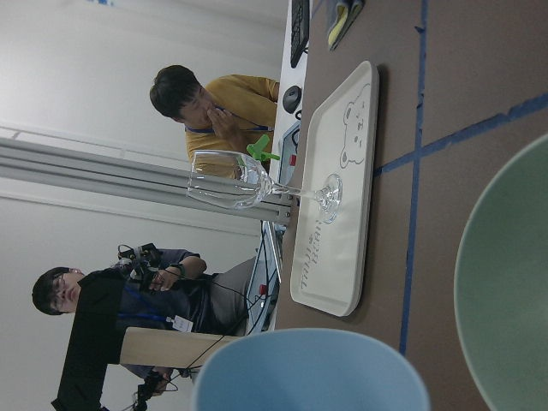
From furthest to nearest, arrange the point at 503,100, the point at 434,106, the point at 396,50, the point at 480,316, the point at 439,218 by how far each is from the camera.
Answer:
1. the point at 396,50
2. the point at 434,106
3. the point at 503,100
4. the point at 439,218
5. the point at 480,316

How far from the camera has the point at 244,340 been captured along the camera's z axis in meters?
0.18

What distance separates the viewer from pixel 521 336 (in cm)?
20.4

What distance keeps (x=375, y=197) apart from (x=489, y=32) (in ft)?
0.66

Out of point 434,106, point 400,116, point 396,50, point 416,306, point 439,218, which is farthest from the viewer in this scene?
point 396,50

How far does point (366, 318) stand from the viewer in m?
0.37

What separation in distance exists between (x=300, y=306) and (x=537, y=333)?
17.16 inches

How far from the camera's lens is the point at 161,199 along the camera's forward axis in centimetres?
75.2

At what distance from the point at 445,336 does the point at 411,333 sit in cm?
4.3

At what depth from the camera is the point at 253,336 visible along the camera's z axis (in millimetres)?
187

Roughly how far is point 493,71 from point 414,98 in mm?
111

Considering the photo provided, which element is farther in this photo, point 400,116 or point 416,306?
point 400,116

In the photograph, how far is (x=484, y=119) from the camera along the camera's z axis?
1.211 feet

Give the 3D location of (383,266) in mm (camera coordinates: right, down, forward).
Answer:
(101, 55, 371)

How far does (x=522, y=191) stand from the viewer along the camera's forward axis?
8.48 inches

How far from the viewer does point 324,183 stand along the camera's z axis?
577 millimetres

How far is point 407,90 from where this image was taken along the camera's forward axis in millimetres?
512

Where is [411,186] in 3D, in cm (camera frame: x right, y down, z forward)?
(13.6, -2.1, 39.7)

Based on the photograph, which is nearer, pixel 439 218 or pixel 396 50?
pixel 439 218

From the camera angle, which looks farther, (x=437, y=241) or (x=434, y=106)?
(x=434, y=106)

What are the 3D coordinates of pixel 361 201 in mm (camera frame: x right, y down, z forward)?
(100, -7, 456)

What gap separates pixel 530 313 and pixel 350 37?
663 mm

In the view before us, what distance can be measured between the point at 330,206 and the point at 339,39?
1.391 ft
